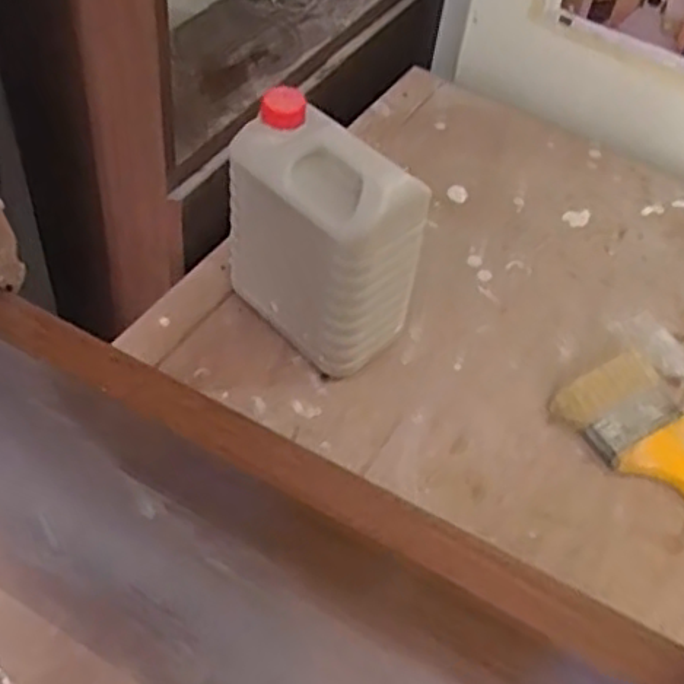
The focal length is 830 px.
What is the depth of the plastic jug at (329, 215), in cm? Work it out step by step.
Edge pixels: (329, 117), (329, 379)
Real span ≈ 24.3 cm
Span in pixels = 379 − 117 = 262 px
Distance from the camera = focal length × real span ÷ span in pixels = 830 × 24.3 ÷ 262 = 77.0 cm
